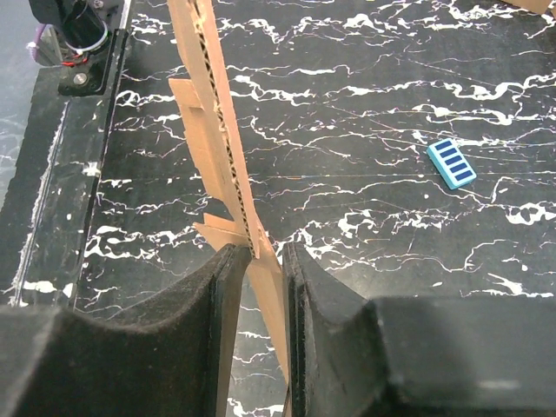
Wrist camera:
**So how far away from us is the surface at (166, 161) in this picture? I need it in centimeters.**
About 44.8 centimeters

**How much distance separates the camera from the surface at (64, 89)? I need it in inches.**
About 19.7 inches

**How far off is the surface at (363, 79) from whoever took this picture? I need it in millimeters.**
About 465 millimeters

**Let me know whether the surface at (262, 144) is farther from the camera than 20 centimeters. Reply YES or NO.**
YES

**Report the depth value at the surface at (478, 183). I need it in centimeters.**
About 40.2 centimeters

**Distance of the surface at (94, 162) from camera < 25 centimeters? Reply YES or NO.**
NO

